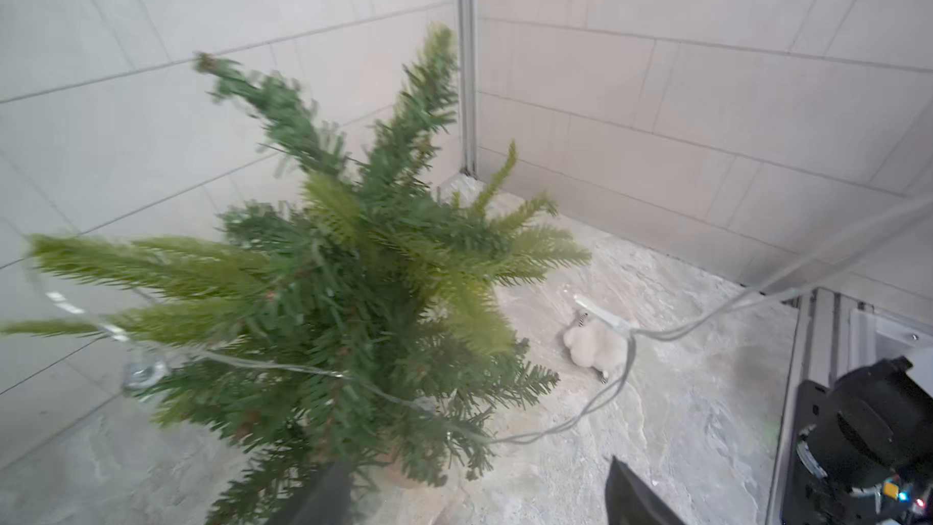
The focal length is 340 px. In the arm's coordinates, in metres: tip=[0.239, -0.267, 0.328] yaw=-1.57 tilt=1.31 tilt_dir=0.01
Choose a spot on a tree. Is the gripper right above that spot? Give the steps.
Tree: pixel (349, 283)
Where the gripper would land: below the picture
Offset right in the picture ≈ -0.071 m
Offset up in the picture ≈ 0.101 m
Picture right, in the arm's axes = (cos(yaw), sin(yaw)) = (cos(-1.57), sin(-1.57)) = (0.001, -1.000)
Picture up, in the arm's axes = (-sin(yaw), cos(yaw)) = (1.000, 0.001)
Move = offset right × picture right + offset up × picture up = -0.071 × (0.001, -1.000) + 0.101 × (1.000, 0.001) = (0.101, 0.071) m
New position = tip + move = (0.239, -0.267) + (0.101, 0.071) = (0.340, -0.196) m
Length of the move = √(0.101² + 0.071²) = 0.123 m
Lined up (within 0.02 m)? 0.123 ≥ 0.02, so no
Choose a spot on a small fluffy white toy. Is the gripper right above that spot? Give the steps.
Small fluffy white toy: pixel (597, 347)
Where the gripper would land: below the picture
Offset right in the picture ≈ 0.165 m
Offset up in the picture ≈ 0.260 m
Picture right, in the arm's axes = (cos(yaw), sin(yaw)) = (cos(-1.57), sin(-1.57)) = (0.001, -1.000)
Picture up, in the arm's axes = (-sin(yaw), cos(yaw)) = (1.000, 0.001)
Move = offset right × picture right + offset up × picture up = 0.165 × (0.001, -1.000) + 0.260 × (1.000, 0.001) = (0.260, -0.165) m
New position = tip + move = (0.239, -0.267) + (0.260, -0.165) = (0.499, -0.432) m
Length of the move = √(0.260² + (-0.165)²) = 0.308 m
Lined up (within 0.02 m)? 0.308 ≥ 0.02, so no
